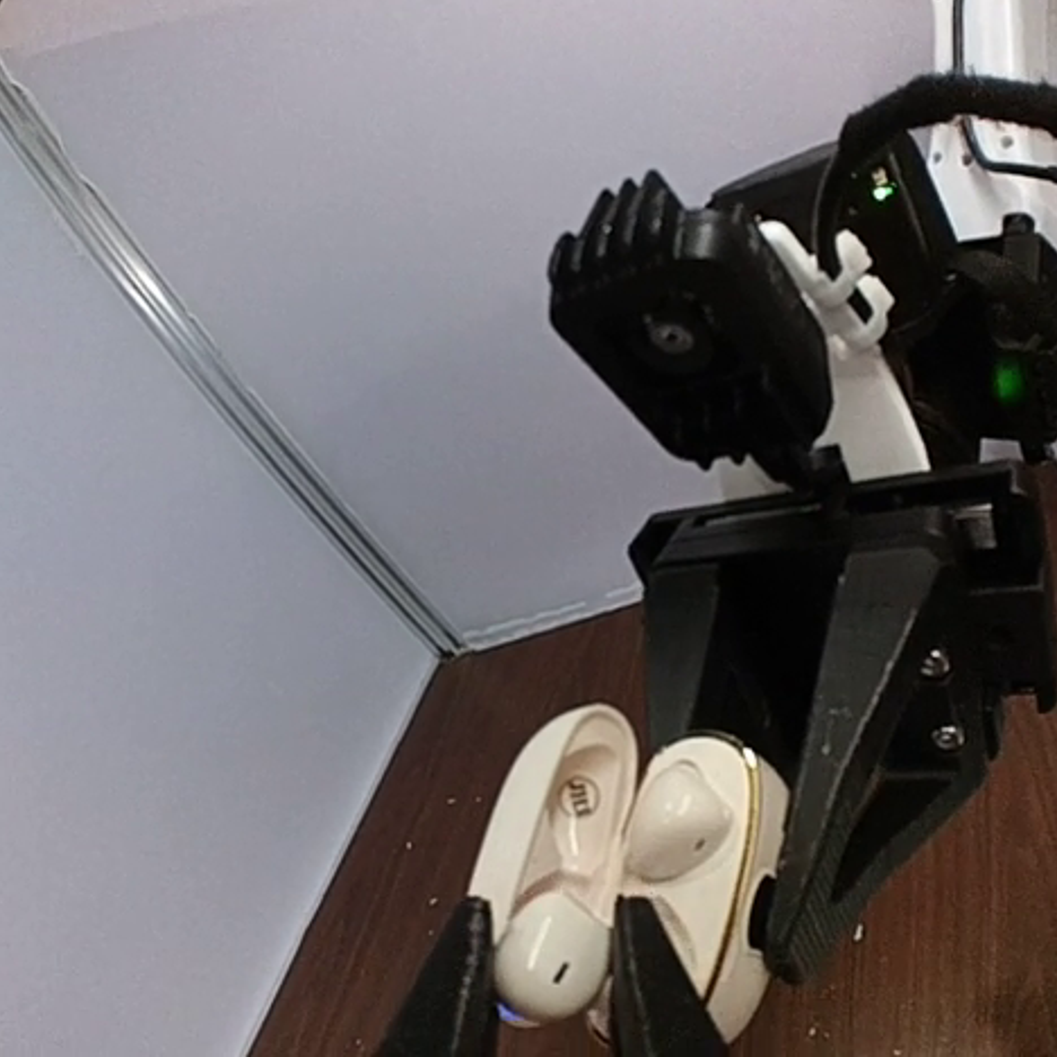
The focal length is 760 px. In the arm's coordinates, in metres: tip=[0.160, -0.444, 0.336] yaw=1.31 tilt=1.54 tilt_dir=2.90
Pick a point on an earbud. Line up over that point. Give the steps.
Earbud: at (683, 820)
Spot straight below the gripper: (551, 932)
Offset right in the picture ~ 0.018 m
Offset up in the picture ~ 0.017 m
Picture right, in the arm's axes = (cos(yaw), sin(yaw)) = (cos(1.31), sin(1.31)) = (0.258, 0.966)
Picture up, in the arm's axes = (-sin(yaw), cos(yaw)) = (-0.966, 0.258)
Move = offset right * picture right + offset up * picture up = 0.018 * (0.258, 0.966) + 0.017 * (-0.966, 0.258) = (-0.012, 0.022) m
Goal = tip + move = (0.160, -0.444) + (-0.012, 0.022) = (0.148, -0.422) m
Length of the move = sqrt((-0.012)**2 + 0.022**2) = 0.025 m
Lined up already (within 0.02 m)? 0.025 >= 0.02, so no
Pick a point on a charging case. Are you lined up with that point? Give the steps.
Charging case: at (572, 787)
Spot straight below the gripper: (551, 932)
Offset right in the picture ~ 0.004 m
Offset up in the picture ~ 0.027 m
Picture right, in the arm's axes = (cos(yaw), sin(yaw)) = (cos(1.31), sin(1.31)) = (0.258, 0.966)
Picture up, in the arm's axes = (-sin(yaw), cos(yaw)) = (-0.966, 0.258)
Move = offset right * picture right + offset up * picture up = 0.004 * (0.258, 0.966) + 0.027 * (-0.966, 0.258) = (-0.025, 0.011) m
Goal = tip + move = (0.160, -0.444) + (-0.025, 0.011) = (0.135, -0.433) m
Length of the move = sqrt((-0.025)**2 + 0.011**2) = 0.027 m
Lined up (within 0.02 m)? 0.027 >= 0.02, so no
